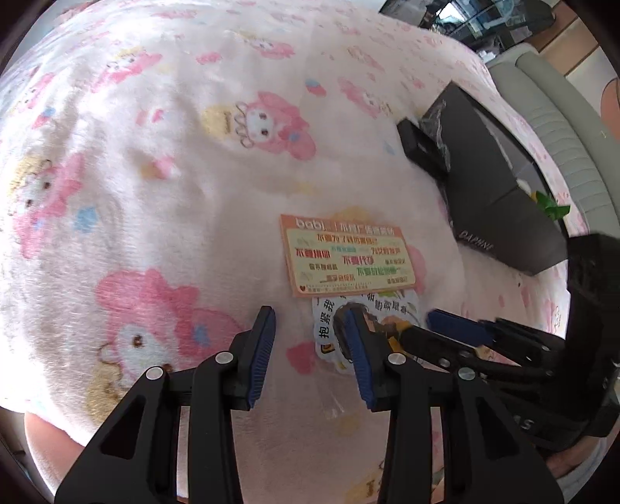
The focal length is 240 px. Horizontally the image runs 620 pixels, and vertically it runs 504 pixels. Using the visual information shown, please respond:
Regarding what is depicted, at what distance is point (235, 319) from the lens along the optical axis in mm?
110

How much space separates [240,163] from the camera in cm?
15.6

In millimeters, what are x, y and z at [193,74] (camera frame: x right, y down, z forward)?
(-112, -173, 163)

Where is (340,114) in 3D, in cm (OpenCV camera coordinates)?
(3.4, -14.5, 22.1)

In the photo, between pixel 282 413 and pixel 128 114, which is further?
pixel 128 114

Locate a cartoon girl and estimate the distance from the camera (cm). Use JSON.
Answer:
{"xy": [391, 310], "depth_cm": 15.6}

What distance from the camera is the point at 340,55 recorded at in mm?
299

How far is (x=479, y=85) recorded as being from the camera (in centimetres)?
55.6

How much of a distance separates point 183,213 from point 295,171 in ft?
0.293

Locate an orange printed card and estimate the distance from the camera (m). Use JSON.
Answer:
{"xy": [346, 260], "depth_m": 0.155}

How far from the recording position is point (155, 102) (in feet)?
0.458

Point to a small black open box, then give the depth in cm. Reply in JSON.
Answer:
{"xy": [420, 151], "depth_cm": 23.4}

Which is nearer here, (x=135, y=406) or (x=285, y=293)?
(x=135, y=406)

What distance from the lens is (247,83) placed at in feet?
0.614

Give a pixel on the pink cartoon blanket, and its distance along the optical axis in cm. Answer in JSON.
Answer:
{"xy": [174, 174], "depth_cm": 12.7}

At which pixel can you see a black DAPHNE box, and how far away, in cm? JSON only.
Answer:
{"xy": [500, 194], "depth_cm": 17.3}

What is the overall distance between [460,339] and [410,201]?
0.134m

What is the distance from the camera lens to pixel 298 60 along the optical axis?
0.799ft

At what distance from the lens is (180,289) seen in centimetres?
10.5

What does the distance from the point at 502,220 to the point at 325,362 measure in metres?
0.241

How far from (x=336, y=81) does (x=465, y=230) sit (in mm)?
245

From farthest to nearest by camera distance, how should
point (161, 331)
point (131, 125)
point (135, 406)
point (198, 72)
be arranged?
point (198, 72) > point (131, 125) > point (161, 331) > point (135, 406)
